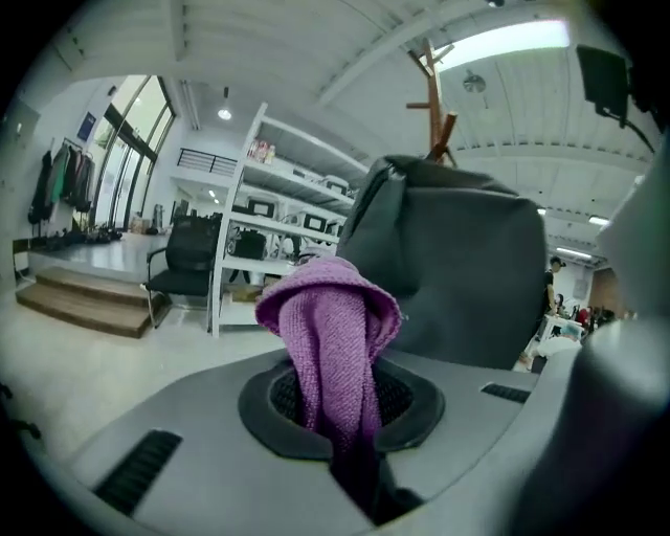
Q: Please compute the straight-line distance between point (x=429, y=238) and point (x=468, y=185). In m, please. Digits only.
A: 0.097
Q: Please compute the straight-line distance between point (x=249, y=204) and point (x=247, y=185). In m, please. Digits only.
A: 0.428
Q: Please compute the straight-line distance between point (x=198, y=353) and point (x=355, y=232). In m, please. Digits only.
A: 1.445
Q: Estimate the distance from the camera to point (x=429, y=238). In m, please. Digits only.
A: 0.177
Q: Find the distance between point (x=468, y=185) and the camera. In m, please. Digits only.
A: 0.161
Q: What distance is point (x=250, y=303) from the camera at (m)? Digits only.
A: 1.499
Q: Looking at this photo, is point (x=247, y=185) or point (x=249, y=204) farther from where the picture was taken?
A: point (x=247, y=185)
Q: Please tell me whether point (x=355, y=232) or point (x=198, y=353) is farther from the camera.
A: point (x=198, y=353)
